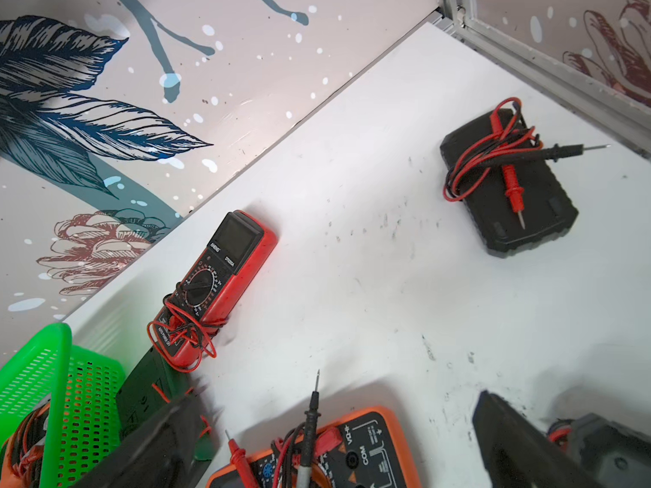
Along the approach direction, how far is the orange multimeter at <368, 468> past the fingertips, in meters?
0.054 meters
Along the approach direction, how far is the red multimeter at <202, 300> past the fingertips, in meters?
0.225 meters
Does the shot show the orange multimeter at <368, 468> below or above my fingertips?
below
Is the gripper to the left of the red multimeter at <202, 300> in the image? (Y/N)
N
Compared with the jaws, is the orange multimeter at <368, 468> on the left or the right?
right
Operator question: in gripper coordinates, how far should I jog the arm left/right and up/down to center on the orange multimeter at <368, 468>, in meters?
0.023 meters to the right / 0.137 meters down
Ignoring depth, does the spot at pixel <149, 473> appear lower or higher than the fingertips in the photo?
lower
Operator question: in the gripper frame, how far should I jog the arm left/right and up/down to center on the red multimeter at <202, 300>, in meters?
0.165 meters to the left / 0.131 meters down
